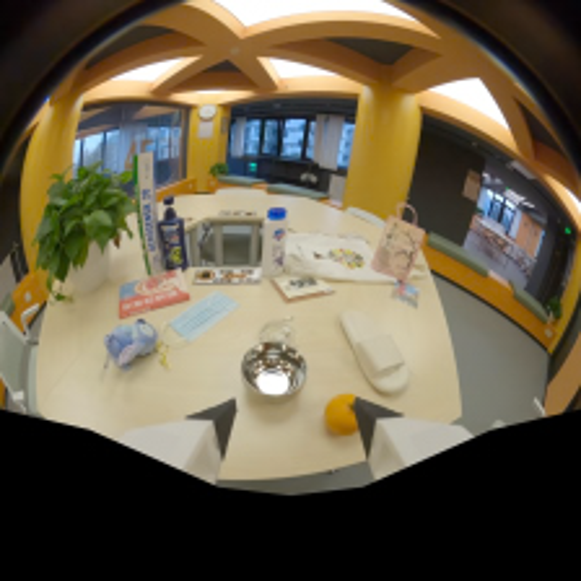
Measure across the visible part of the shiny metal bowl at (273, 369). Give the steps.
Real size ~ 11.0 cm
Opposite edges: (242, 368), (304, 368)
Apparent size = 304 - 242 = 62 px
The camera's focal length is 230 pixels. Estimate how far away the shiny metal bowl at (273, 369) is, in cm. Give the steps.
Depth = focal length * real size / apparent size = 230 * 11.0 / 62 = 40.8 cm
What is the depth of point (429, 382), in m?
0.42
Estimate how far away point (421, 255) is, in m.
1.04
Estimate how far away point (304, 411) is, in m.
0.37
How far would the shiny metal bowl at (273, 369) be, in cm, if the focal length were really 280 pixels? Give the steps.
Depth = focal length * real size / apparent size = 280 * 11.0 / 62 = 49.7 cm
